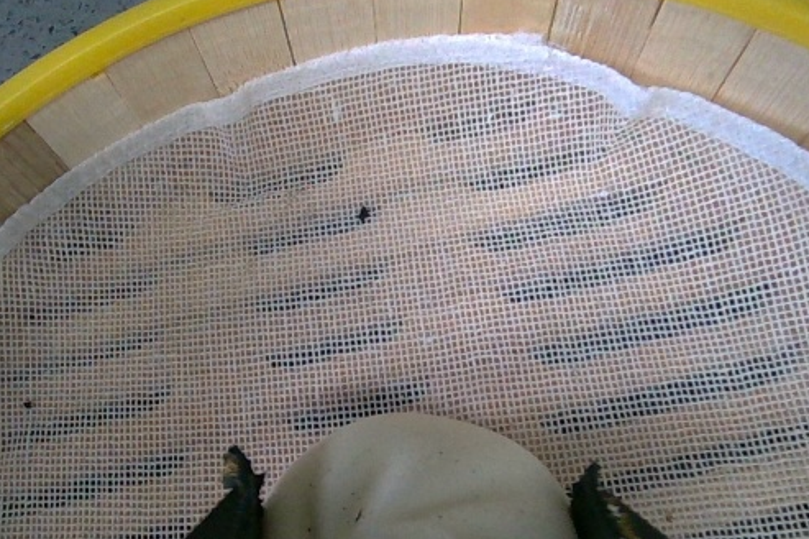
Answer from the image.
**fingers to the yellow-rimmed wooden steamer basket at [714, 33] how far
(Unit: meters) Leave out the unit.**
0.094

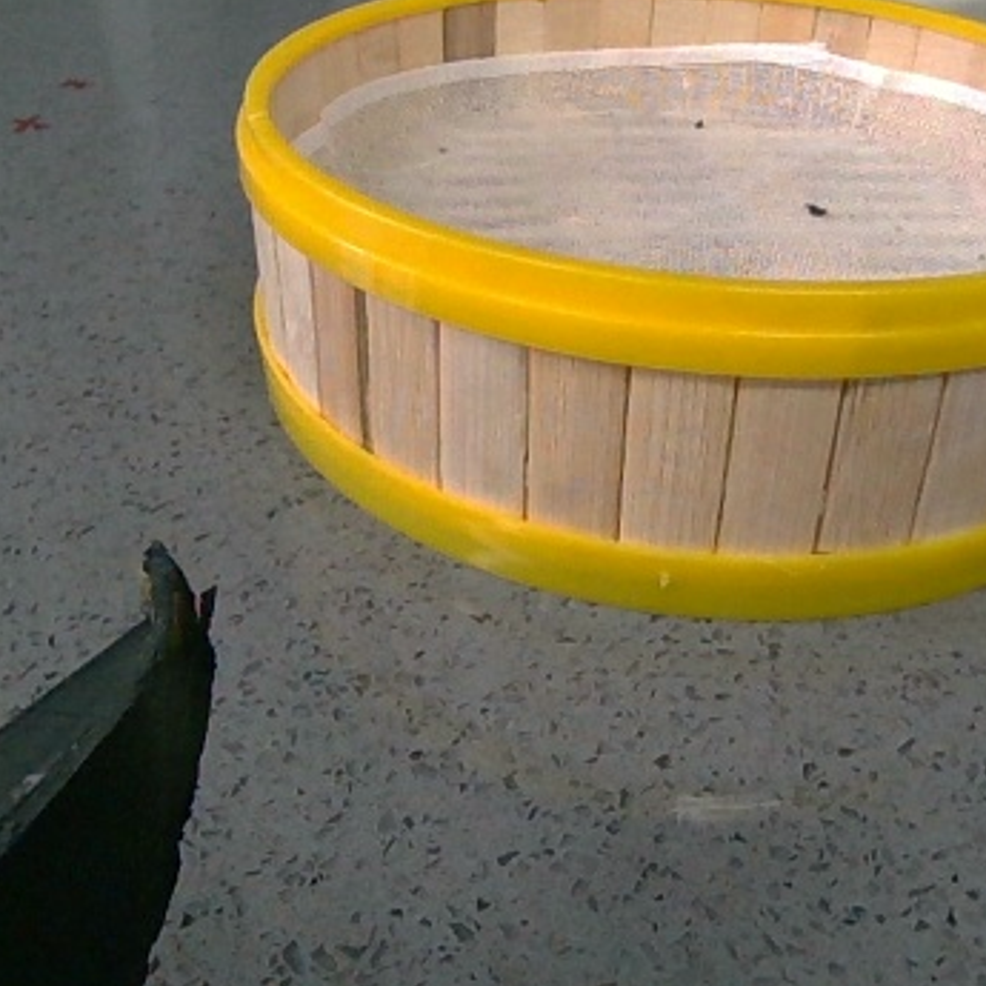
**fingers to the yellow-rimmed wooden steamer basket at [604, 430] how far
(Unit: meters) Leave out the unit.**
0.093

